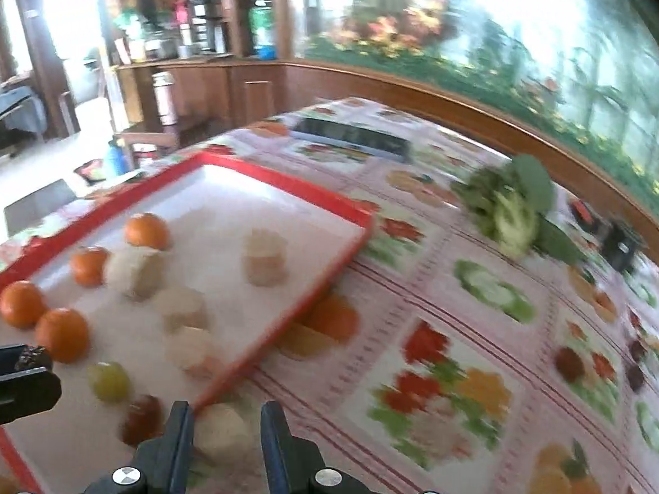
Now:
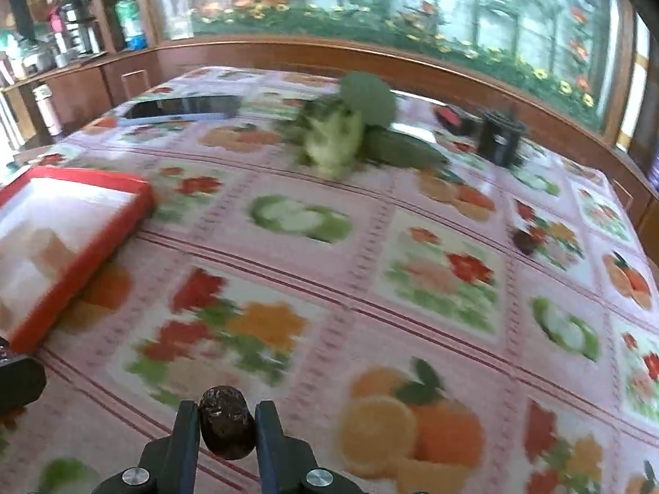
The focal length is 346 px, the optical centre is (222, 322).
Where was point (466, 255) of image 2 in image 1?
[601, 354]
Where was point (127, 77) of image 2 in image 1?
[250, 84]
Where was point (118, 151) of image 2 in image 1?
[301, 165]
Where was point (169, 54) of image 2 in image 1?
[297, 72]
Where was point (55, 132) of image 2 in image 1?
[169, 122]
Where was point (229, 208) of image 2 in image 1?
[437, 264]
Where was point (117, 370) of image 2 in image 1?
[356, 413]
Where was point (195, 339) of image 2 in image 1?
[430, 394]
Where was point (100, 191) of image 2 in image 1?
[302, 203]
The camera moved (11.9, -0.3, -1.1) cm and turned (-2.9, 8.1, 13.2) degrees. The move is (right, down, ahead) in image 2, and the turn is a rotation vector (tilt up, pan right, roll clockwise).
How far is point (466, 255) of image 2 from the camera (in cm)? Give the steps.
In image 1: (601, 354)
Lens distortion: too large to triangulate
Estimated depth ≈ 21.4 cm
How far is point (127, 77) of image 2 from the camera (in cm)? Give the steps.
In image 1: (250, 84)
Lens distortion: too large to triangulate
Estimated depth ≈ 113.8 cm
